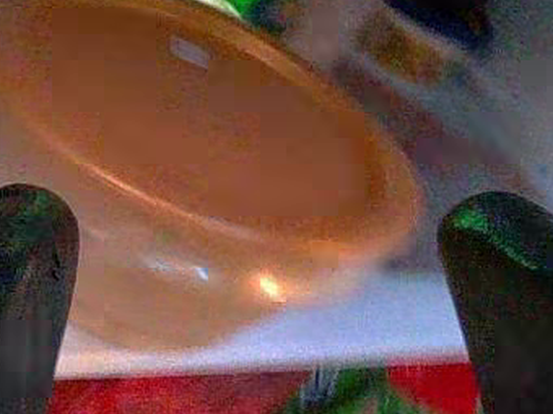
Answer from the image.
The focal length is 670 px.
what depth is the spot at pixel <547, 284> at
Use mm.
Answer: ~77 mm
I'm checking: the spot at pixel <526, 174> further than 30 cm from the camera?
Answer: Yes
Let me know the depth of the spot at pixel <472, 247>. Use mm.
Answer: ~93 mm
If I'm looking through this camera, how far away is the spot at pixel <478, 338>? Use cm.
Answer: ~9.4 cm
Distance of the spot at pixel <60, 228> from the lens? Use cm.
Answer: ~8.9 cm
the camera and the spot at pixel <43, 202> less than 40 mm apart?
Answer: No
